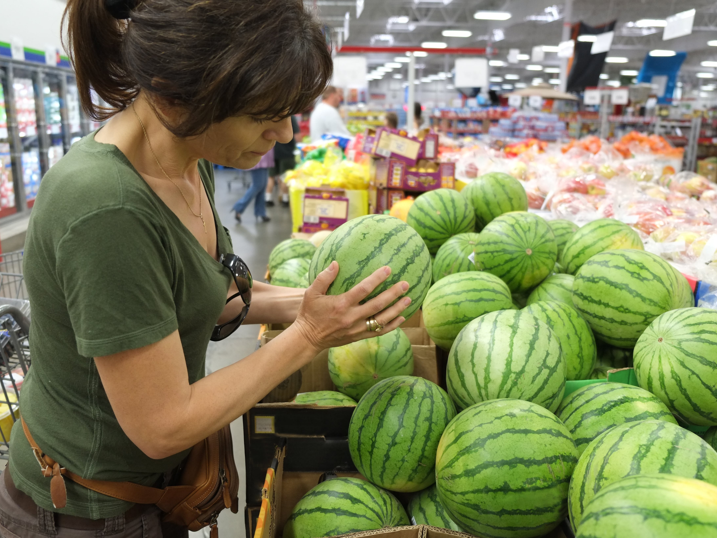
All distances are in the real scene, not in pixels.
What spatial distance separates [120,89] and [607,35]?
8918 millimetres

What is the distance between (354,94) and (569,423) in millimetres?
21907

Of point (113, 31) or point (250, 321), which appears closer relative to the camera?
point (113, 31)

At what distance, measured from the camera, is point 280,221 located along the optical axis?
9.28 metres

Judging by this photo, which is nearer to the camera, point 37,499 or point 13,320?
point 37,499

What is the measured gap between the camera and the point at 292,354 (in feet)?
3.77

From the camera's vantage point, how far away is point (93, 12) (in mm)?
1083

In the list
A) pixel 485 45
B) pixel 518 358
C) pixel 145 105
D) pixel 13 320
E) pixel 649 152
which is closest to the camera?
pixel 145 105

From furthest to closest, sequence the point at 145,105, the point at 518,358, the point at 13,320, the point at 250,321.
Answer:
the point at 13,320 > the point at 250,321 > the point at 518,358 > the point at 145,105

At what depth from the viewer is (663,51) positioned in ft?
64.1

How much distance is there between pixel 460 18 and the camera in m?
21.5

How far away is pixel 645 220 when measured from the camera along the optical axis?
288 centimetres

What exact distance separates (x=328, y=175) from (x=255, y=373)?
408 cm

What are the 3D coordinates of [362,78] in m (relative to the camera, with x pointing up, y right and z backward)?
(3.76, 0.08, -11.46)

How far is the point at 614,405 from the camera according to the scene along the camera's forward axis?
128 centimetres

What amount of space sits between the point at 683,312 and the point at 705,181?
3.82 m

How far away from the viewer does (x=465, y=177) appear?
208 inches

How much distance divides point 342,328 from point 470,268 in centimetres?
100

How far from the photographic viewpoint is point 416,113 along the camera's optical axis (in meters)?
11.8

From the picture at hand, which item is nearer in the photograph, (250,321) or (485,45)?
(250,321)

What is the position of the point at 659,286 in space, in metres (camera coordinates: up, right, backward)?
(-0.05, 0.85, -1.64)

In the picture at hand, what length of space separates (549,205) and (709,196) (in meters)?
1.21

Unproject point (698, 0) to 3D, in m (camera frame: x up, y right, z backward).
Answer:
(7.60, 9.62, -16.50)
